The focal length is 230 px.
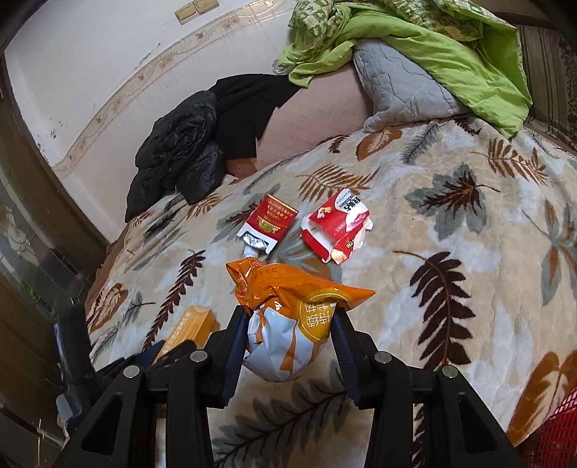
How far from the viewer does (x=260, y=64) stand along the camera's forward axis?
0.735 meters

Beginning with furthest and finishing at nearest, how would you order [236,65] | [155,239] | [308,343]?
1. [236,65]
2. [155,239]
3. [308,343]

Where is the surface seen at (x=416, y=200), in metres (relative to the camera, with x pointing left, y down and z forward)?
(-0.171, -0.048, 0.277)

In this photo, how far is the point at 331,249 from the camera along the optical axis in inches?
10.71

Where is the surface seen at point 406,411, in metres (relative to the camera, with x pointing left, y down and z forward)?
(-0.033, 0.048, 0.044)

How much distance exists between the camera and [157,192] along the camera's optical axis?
680 mm

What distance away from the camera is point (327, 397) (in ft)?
0.501

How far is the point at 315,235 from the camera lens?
0.965ft

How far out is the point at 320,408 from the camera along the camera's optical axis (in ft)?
0.484

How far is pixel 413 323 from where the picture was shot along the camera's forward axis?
0.558 ft

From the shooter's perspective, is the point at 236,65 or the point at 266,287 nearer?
the point at 266,287

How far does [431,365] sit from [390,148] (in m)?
0.406

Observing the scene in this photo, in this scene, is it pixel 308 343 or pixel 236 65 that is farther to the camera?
pixel 236 65

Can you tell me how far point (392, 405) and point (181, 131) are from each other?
759mm

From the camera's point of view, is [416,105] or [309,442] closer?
[309,442]

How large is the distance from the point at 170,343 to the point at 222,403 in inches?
8.37

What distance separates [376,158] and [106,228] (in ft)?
4.349

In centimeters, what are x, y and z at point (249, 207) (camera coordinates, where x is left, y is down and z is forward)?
(8.1, -5.5, 47.5)

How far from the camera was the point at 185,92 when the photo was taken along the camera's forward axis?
0.755 meters

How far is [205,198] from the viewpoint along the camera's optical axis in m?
0.613

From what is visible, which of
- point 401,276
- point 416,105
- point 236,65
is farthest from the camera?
point 236,65

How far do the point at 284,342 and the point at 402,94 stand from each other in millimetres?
577

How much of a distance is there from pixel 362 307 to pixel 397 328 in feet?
0.137
